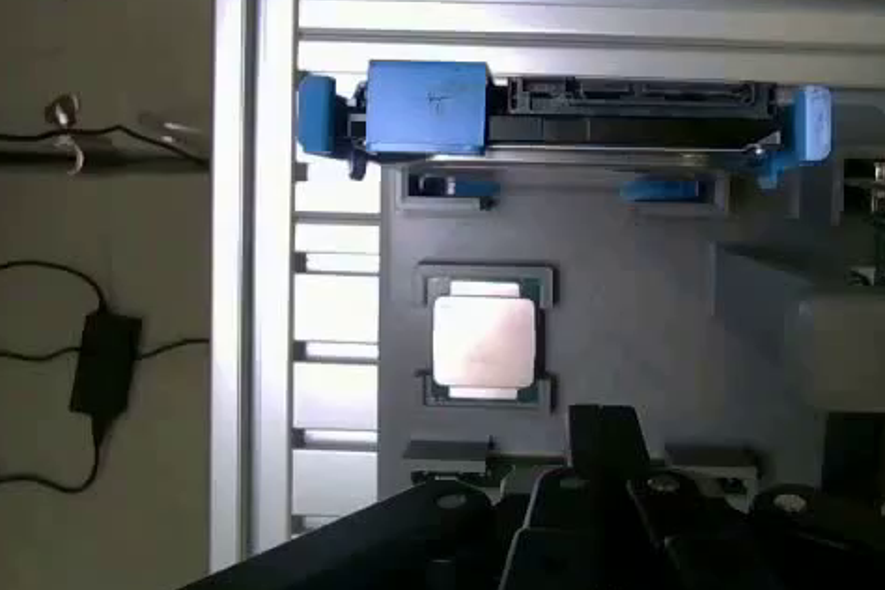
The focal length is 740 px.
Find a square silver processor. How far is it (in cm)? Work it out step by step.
Position in the image: (484, 333)
Opposite edges: (484, 295), (484, 396)
Apparent size = 396 - 295 = 101 px
Physical size ≈ 4.3 cm
Depth = focal length × physical size / apparent size = 740 × 4.3 / 101 = 31.5 cm
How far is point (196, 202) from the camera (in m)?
1.160
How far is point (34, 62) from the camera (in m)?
1.178
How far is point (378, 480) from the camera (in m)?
0.321
